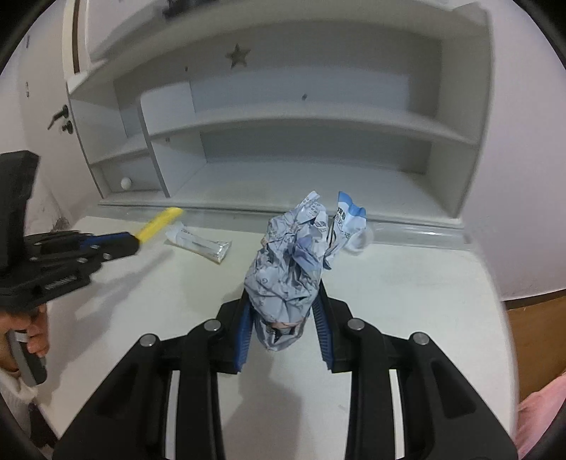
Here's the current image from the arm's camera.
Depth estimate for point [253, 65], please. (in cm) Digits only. 30.1
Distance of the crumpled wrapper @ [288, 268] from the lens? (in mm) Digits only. 107
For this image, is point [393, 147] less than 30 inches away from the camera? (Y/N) Y
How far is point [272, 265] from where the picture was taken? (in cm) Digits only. 10.7
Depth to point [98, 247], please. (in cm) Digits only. 12.8
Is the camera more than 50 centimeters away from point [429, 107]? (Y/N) N
